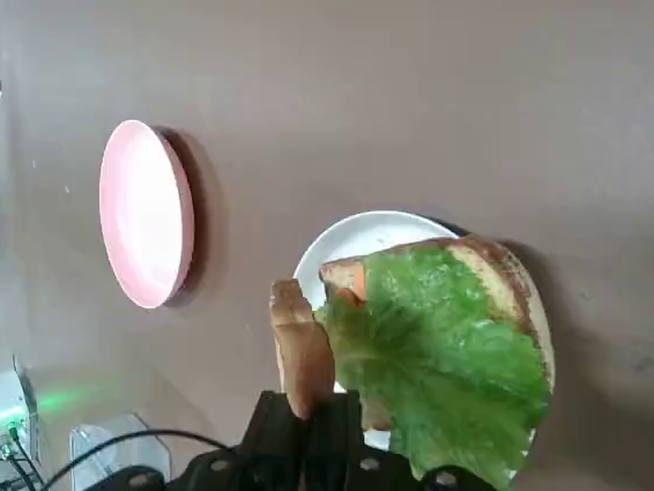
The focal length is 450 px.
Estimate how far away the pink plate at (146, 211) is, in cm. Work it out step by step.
Real size ≈ 19.3 cm
Opposite edges: (139, 122), (154, 307)
Size in the image = sqrt((154 - 139)^2 + (307 - 122)^2) = 186 px
Depth = focal length * real size / size in the image = 450 * 19.3 / 186 = 46.7 cm
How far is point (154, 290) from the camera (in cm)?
49.7
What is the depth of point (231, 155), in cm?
39.2
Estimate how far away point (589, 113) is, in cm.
20.1
